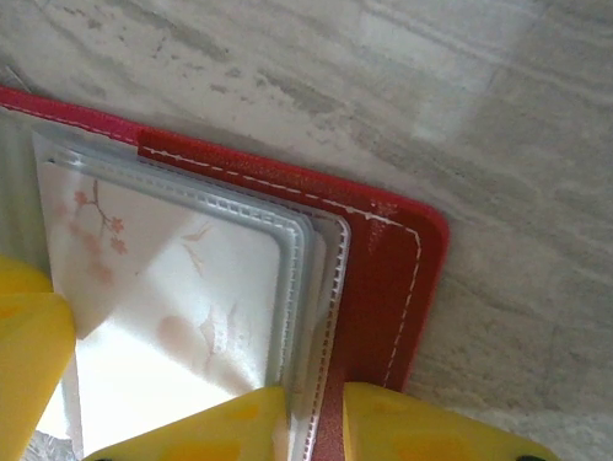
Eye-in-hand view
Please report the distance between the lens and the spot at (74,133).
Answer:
Looks like 9.6 cm.
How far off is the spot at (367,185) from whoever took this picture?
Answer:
Estimated at 7.7 cm.
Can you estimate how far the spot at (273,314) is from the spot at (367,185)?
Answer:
Roughly 2.9 cm.
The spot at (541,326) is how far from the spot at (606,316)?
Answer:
approx 0.9 cm
